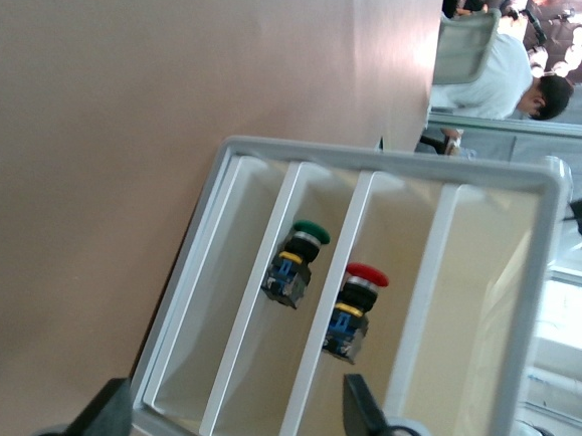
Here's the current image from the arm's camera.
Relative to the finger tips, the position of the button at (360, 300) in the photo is higher.
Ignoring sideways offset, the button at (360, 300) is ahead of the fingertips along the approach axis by 5.7 inches.
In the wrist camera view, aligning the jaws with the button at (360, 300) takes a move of 3.4 inches to the right and 0.1 inches up.
